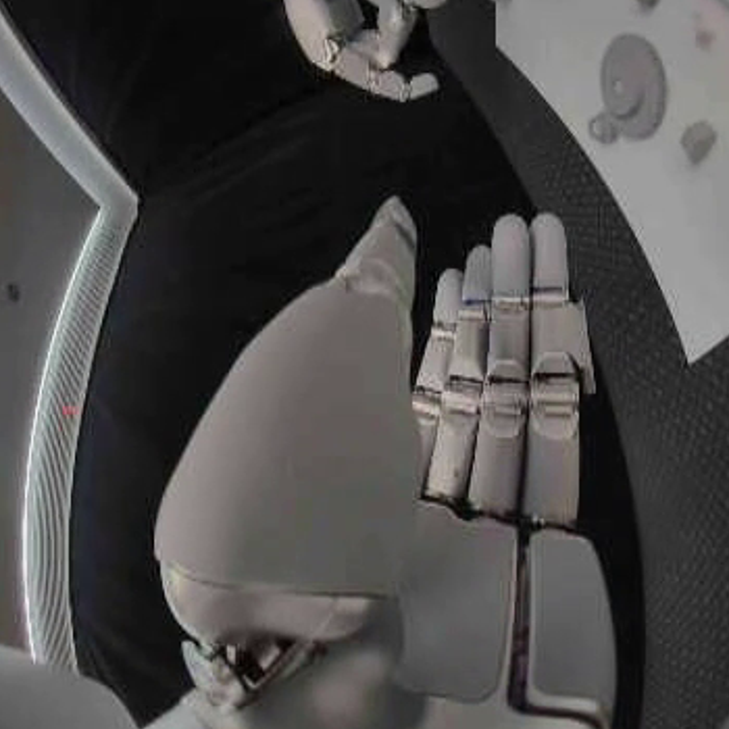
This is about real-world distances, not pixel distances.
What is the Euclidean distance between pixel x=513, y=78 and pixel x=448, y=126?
28.8 inches
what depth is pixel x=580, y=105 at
7.1 inches
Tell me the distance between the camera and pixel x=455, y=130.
34.6 inches
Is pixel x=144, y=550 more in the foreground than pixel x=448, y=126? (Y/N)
Y
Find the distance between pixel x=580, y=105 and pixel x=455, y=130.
34.0 inches
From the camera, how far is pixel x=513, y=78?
11.2 inches
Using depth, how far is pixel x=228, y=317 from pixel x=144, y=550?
25.3 inches
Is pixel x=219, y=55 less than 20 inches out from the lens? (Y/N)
N
